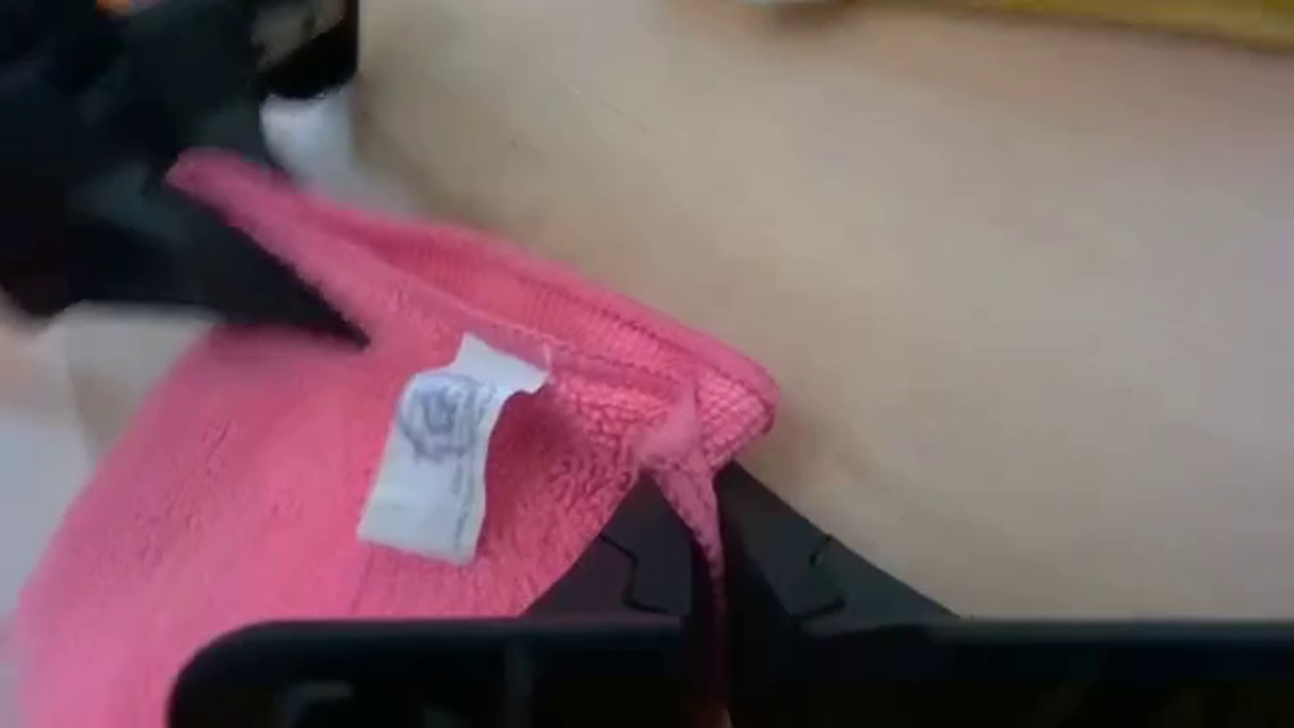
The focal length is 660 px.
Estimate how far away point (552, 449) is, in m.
0.12
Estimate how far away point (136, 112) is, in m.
0.14
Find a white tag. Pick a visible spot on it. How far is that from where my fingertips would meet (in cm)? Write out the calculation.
Where the fingertips would meet: at (709, 480), depth ≈ 10.9 cm
White tag: at (447, 464), depth ≈ 12.6 cm
Ahead = object depth - fingertip depth = 12.6 - 10.9 = 1.7 cm
Right of the fingertips ≈ -4.8 cm
Down from the fingertips ≈ 0.0 cm
Total distance = √(ahead² + right² + down²) = √(1.7² + (-4.8)² + 0.0²) = 5.1 cm
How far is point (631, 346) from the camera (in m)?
0.12
